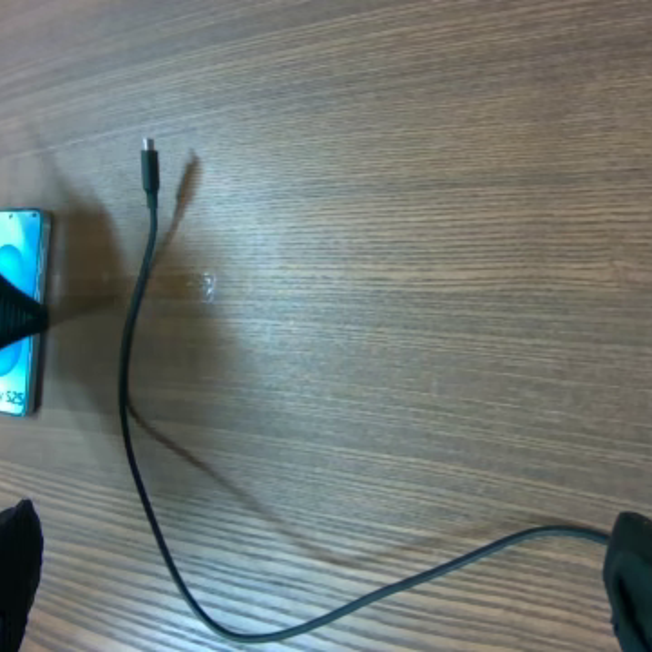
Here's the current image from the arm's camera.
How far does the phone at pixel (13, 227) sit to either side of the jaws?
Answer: left 22 centimetres
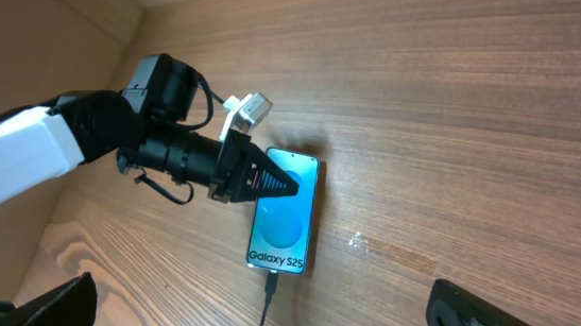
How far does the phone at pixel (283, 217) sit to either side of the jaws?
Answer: right 2 centimetres
